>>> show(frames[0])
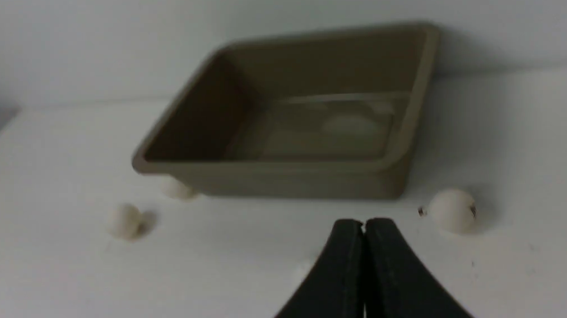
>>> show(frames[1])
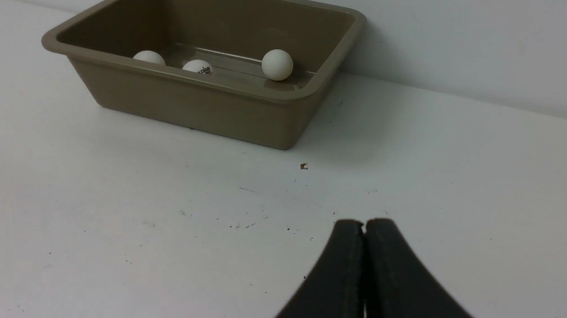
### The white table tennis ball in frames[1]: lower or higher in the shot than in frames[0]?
higher

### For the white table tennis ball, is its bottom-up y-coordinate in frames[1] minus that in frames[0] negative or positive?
positive

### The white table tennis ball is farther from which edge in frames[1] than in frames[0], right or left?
right

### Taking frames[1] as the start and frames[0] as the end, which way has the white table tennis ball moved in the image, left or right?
right

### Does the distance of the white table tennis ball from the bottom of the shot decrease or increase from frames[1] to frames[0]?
decrease

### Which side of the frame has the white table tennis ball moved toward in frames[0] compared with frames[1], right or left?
right

